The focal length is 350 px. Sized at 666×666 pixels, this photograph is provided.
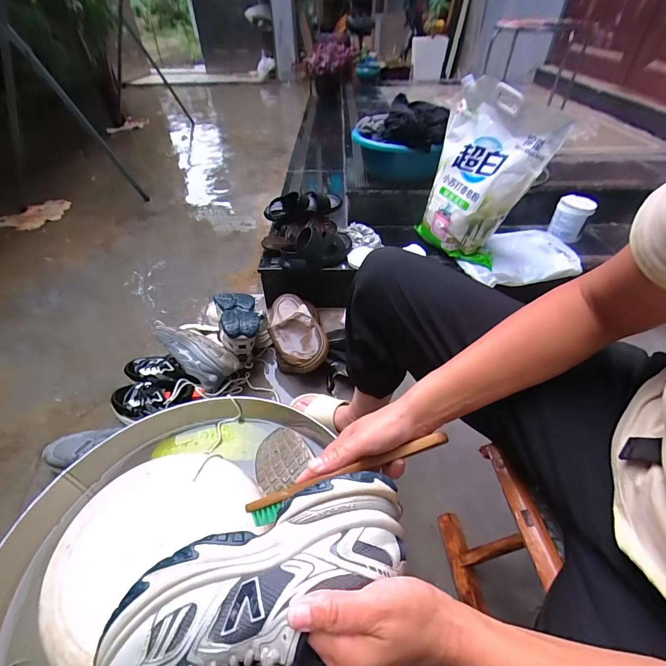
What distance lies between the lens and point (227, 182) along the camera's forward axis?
2.027 meters

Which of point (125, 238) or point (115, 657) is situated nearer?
point (115, 657)

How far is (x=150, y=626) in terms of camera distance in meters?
0.271

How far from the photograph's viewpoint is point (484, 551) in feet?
2.037

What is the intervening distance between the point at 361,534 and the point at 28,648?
56.3cm

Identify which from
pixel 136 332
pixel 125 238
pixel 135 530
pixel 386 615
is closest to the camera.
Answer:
pixel 386 615

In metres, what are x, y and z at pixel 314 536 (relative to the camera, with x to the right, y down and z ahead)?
(-0.015, 0.169, 0.290)

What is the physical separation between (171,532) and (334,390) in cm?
52.0

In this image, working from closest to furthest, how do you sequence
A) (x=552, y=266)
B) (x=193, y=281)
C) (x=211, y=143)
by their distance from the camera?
(x=552, y=266), (x=193, y=281), (x=211, y=143)

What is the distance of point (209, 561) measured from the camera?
28.8 centimetres

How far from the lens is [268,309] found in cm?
118.5

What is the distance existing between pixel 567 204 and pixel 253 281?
3.701 feet

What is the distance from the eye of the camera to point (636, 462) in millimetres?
298

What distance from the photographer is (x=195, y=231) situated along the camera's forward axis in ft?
5.135

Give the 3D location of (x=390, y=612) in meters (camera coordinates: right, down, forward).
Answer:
(0.038, 0.184, 0.229)

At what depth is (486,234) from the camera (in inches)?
40.94

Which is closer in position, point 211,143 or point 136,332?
point 136,332

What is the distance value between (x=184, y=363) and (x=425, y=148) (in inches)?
38.90

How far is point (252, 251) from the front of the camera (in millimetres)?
1473

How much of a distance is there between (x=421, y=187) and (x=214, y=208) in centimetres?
130.6

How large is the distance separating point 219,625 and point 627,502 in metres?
0.351

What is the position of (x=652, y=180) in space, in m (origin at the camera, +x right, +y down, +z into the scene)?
(1.168, -0.556, 1.277)
